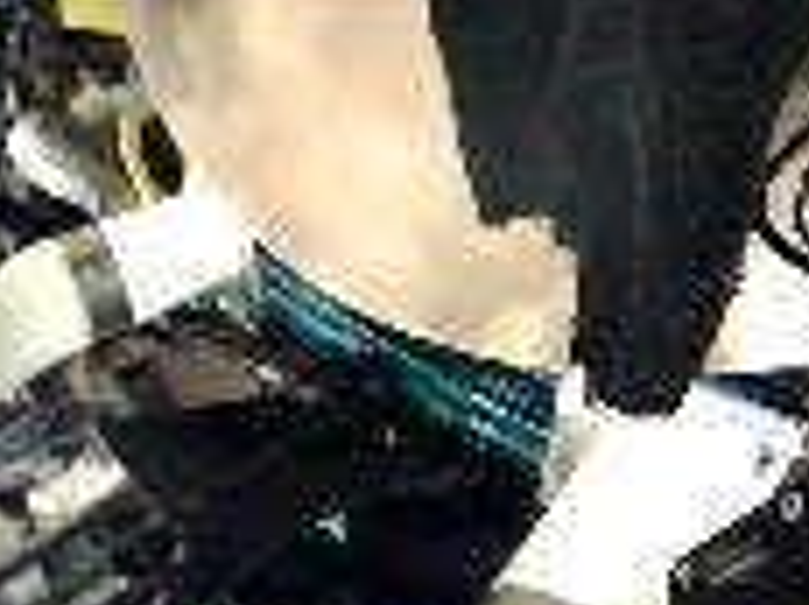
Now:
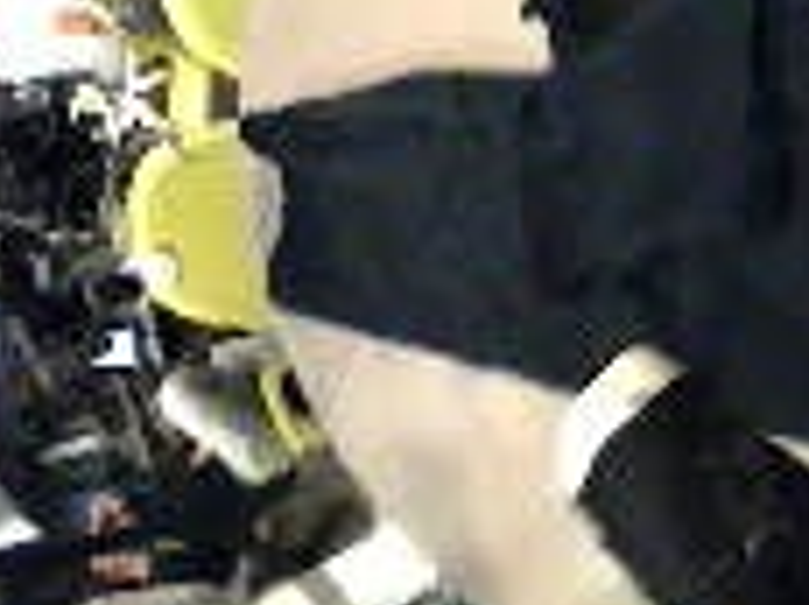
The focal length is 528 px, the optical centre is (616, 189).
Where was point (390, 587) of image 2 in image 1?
[174, 257]
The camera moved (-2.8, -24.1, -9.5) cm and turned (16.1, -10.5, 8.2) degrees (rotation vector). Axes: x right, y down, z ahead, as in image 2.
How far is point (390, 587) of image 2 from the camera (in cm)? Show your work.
In image 1: (174, 257)
Lens distortion: too large to triangulate
Depth ≈ 48.7 cm
